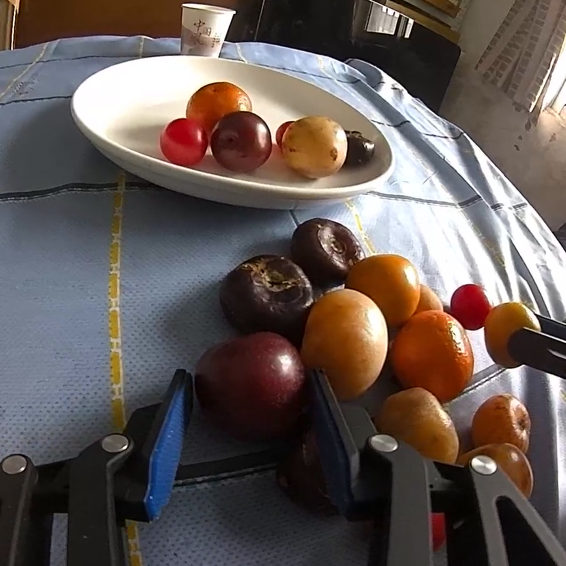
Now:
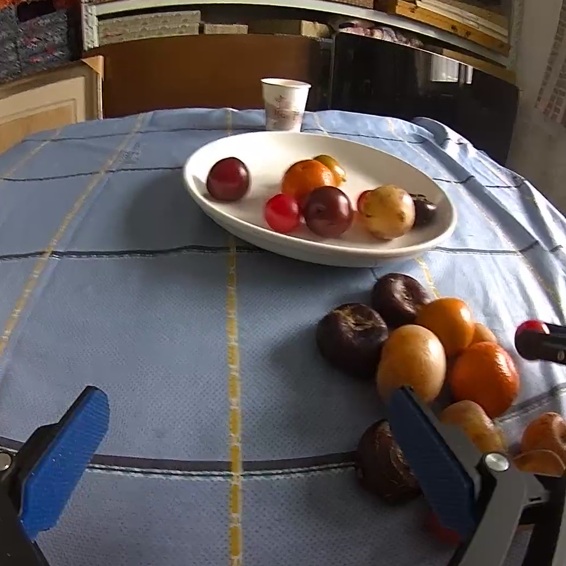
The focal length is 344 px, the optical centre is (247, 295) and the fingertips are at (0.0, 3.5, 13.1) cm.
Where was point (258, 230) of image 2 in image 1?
[152, 162]
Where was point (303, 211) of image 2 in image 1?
[211, 139]
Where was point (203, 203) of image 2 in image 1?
[89, 131]
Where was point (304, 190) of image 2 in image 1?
[214, 115]
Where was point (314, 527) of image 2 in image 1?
[228, 548]
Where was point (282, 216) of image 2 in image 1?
[182, 145]
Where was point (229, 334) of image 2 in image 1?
[110, 296]
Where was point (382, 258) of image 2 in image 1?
[305, 199]
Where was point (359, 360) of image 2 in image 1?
[277, 332]
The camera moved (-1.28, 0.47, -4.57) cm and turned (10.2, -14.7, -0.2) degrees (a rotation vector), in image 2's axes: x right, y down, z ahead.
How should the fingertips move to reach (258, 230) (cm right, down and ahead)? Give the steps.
In image 1: (152, 162)
Lens distortion: too large to triangulate
Estimated depth ≈ 22.0 cm
Right of the camera = (x − centre x) × depth ÷ focal length = (258 − 247) × 22.0 ÷ 344 = 0.7 cm
Down from the camera = (y − centre y) × depth ÷ focal length = (230 − 295) × 22.0 ÷ 344 = -4.2 cm
From the fingertips = (right, down, depth) − fingertips = (0.7, -4.2, 22.0) − (0.0, 3.5, 13.1) = (0.7, -7.7, 8.9) cm
If I closed now, would that point be between the fingertips? no
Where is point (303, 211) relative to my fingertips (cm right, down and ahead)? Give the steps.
In image 1: (211, 139)
Lens distortion: too large to triangulate
Estimated depth ≈ 25.8 cm
Right of the camera ≈ 4.3 cm
Down from the camera ≈ -6.5 cm
From the fingertips = (right, down, depth) − fingertips = (4.3, -6.5, 25.8) − (0.0, 3.5, 13.1) = (4.3, -10.0, 12.7) cm
If I closed now, would that point be between the fingertips? no
